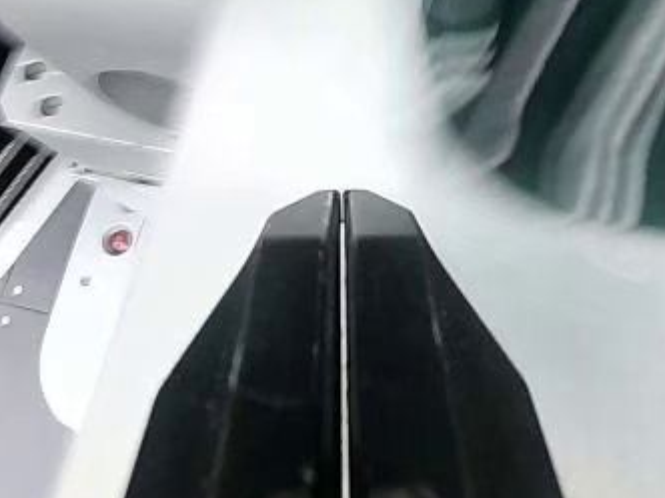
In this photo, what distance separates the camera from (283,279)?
71 millimetres

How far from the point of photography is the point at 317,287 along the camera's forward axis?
70 mm

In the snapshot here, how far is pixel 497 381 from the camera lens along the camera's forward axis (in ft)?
0.208

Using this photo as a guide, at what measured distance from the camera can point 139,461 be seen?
0.061 m
